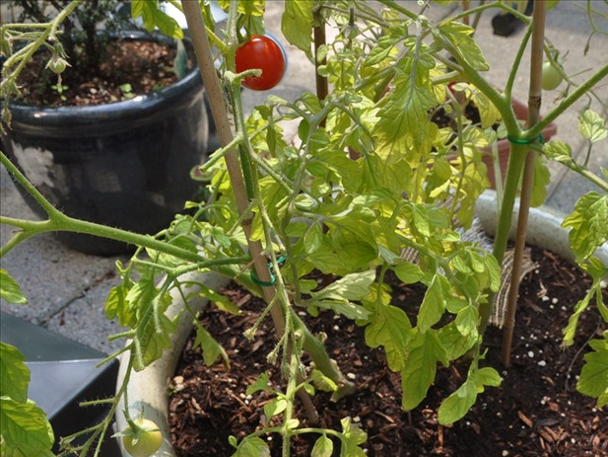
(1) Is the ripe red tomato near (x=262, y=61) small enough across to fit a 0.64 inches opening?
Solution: No.
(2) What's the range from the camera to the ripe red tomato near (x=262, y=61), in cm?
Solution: About 79.4 centimeters from the camera.
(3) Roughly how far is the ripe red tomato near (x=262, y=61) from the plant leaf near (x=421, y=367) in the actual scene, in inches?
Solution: 8.5 inches or so.
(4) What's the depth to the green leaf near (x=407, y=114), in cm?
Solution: That's 69.8 centimeters.
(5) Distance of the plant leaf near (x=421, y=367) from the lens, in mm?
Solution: 777 millimeters, roughly.
